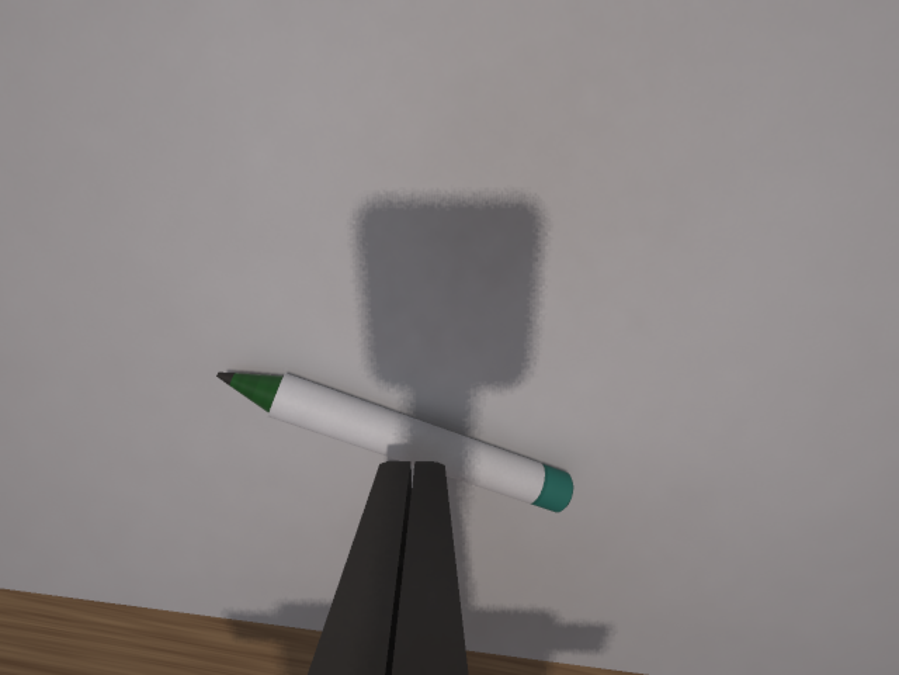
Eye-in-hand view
| pixel <205, 540> offset from the jaw tips along pointing direction | 1 inch. |
| pixel <47, 120> offset from the jaw tips along pointing direction | 1 inch. |
| pixel <136, 634> offset from the jaw tips along pointing direction | 1 inch. |
| viewer distance to the pen at <403, 438> | 5 inches. |
| pixel <205, 540> left-right relation to gripper | Left. |
| pixel <136, 634> left/right of gripper | Left. |
| pixel <47, 120> L/R of the jaws | Left. |
